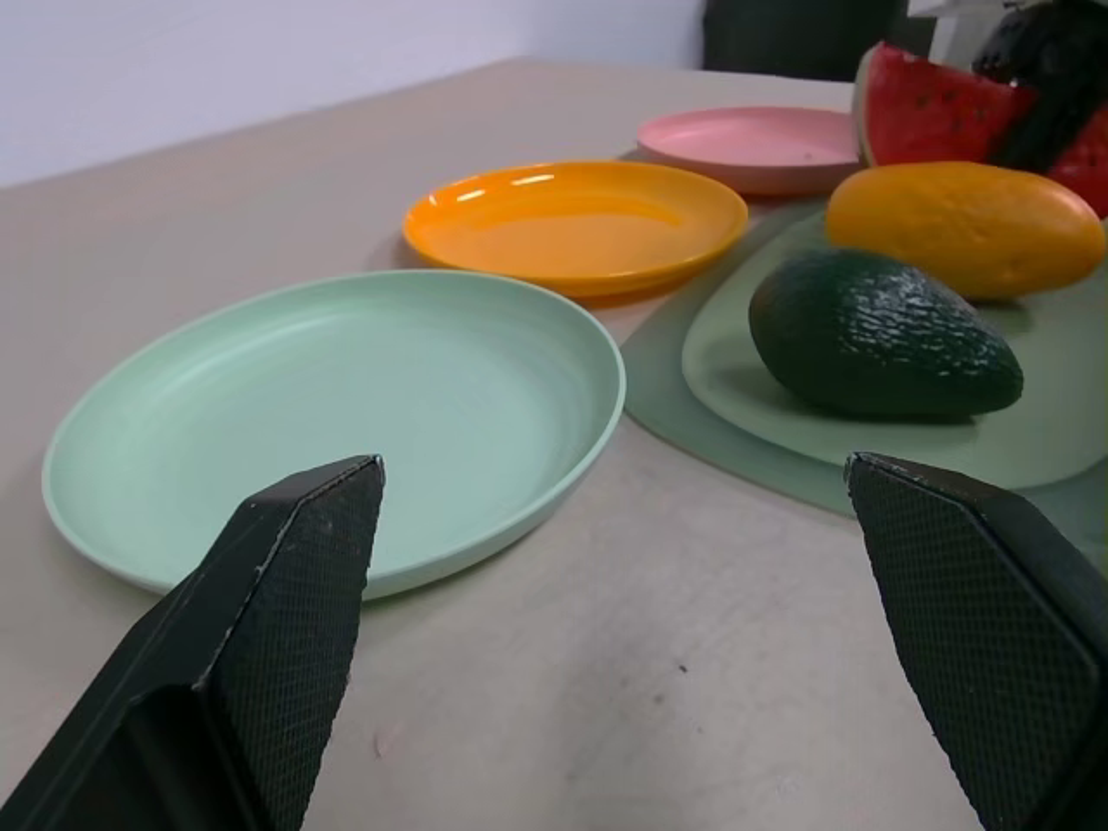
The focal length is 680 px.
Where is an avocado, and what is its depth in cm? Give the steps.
Location: (856, 329)
Endpoints: (752, 333), (996, 333)
Span in the image = 996 - 752 = 244 px
Physical span ~ 7.8 cm
Distance from the camera = focal length * physical span / span in the image = 680 * 7.8 / 244 = 21.7 cm
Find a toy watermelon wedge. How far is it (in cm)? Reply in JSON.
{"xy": [921, 111], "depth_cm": 34.8}
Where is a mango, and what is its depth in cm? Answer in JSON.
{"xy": [994, 232], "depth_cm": 27.0}
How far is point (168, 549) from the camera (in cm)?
19.7
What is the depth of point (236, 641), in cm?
6.1
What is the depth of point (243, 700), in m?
0.06
